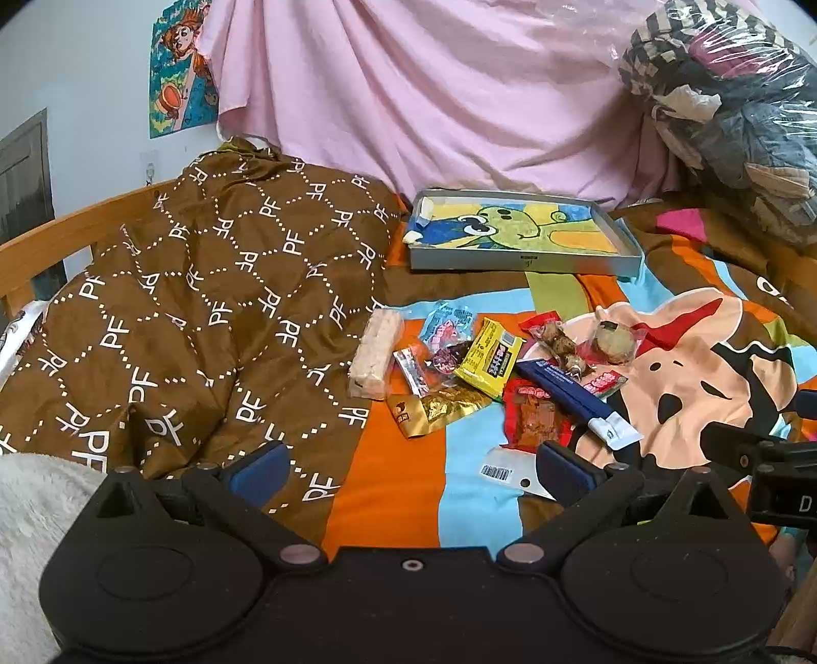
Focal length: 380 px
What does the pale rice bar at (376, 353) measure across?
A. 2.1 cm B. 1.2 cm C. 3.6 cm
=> C
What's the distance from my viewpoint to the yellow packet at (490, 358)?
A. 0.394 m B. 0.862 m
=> A
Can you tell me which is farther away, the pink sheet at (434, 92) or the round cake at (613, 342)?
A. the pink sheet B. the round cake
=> A
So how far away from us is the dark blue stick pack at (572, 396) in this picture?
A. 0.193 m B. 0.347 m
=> B
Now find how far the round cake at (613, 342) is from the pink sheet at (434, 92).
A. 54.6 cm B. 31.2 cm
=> A
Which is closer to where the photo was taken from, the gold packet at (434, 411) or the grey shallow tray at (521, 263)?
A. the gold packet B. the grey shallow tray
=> A
